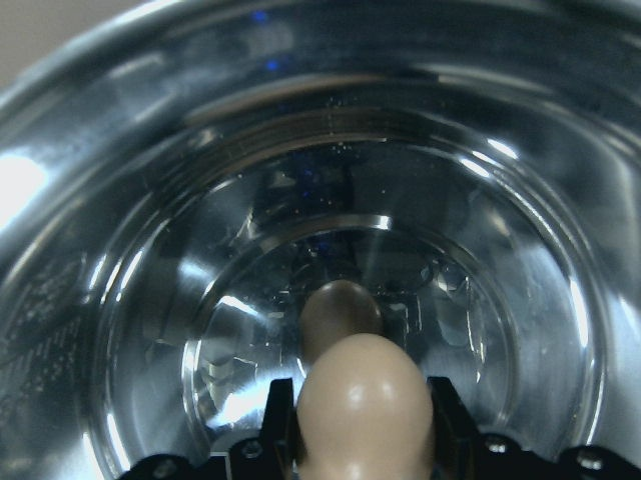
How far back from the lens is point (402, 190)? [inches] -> 6.4 inches.
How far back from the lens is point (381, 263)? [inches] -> 7.0 inches.
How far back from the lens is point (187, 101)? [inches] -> 4.1 inches.
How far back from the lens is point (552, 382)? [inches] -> 6.9 inches.
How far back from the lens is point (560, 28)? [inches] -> 3.6 inches.
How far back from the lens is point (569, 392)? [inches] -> 6.7 inches.
